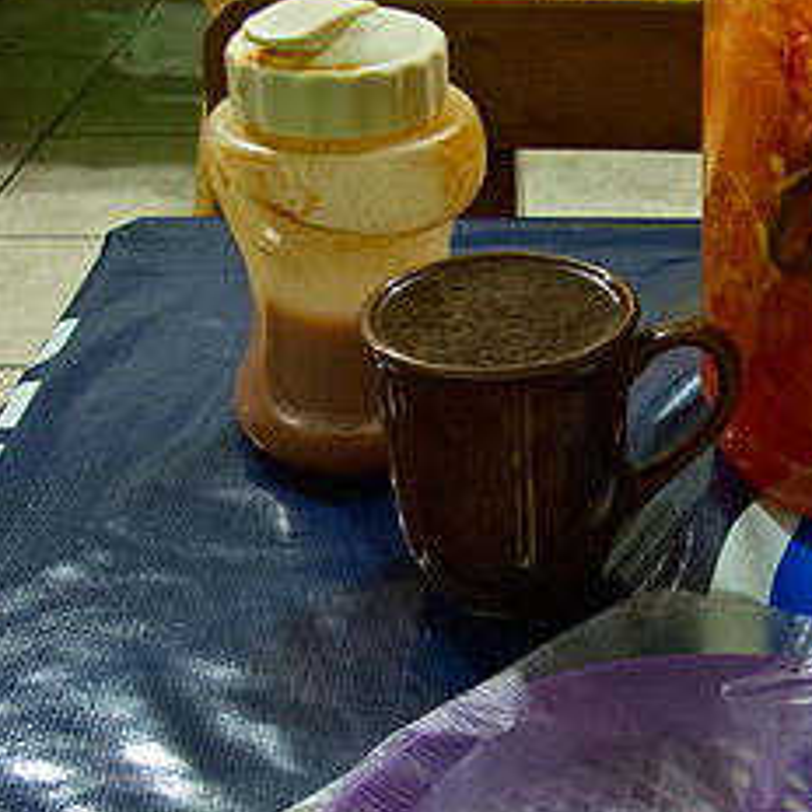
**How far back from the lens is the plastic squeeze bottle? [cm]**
around 76.6 cm

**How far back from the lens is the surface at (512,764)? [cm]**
around 69.4 cm

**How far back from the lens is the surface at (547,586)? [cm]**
around 76.3 cm

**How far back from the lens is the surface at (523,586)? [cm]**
around 76.0 cm

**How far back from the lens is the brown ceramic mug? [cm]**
around 71.9 cm

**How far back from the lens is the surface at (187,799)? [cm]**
around 70.8 cm

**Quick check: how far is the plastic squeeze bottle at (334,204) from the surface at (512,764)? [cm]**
around 19.7 cm

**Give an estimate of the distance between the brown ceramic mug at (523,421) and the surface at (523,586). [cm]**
around 6.5 cm

